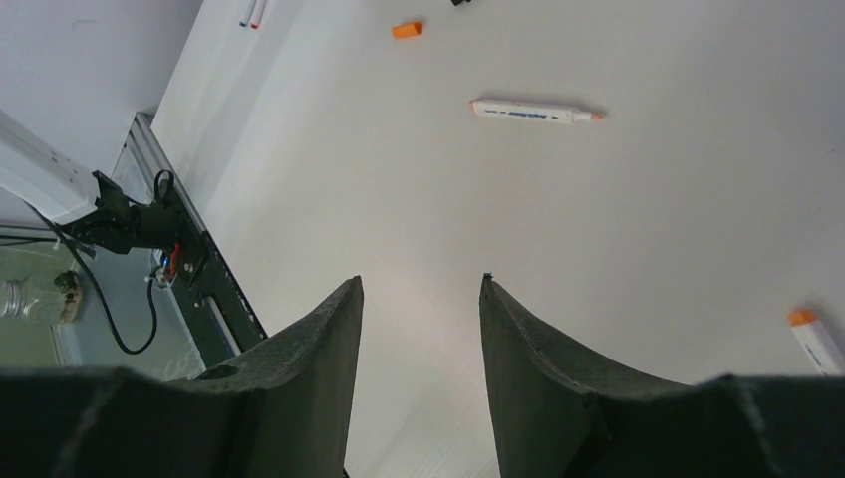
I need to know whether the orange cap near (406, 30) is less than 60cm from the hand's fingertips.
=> yes
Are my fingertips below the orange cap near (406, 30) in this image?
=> yes
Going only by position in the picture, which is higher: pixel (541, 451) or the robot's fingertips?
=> the robot's fingertips
